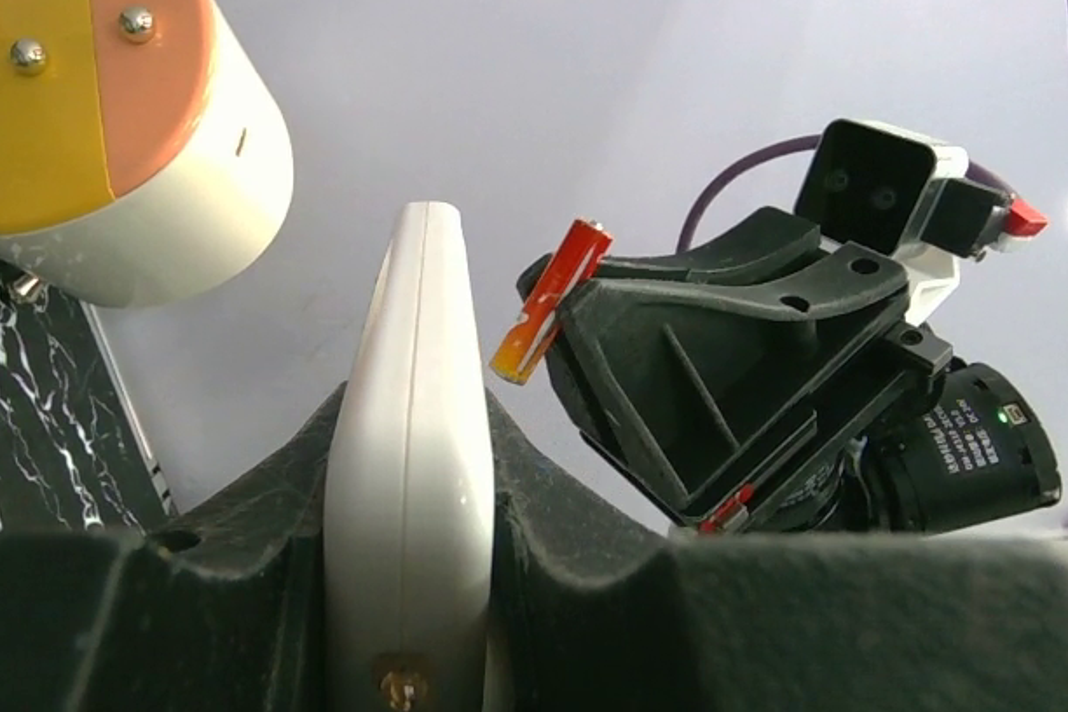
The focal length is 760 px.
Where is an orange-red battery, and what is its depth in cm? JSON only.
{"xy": [585, 243], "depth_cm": 17.6}
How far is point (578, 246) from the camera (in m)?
0.177
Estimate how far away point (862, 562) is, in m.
0.034
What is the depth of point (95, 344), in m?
0.729
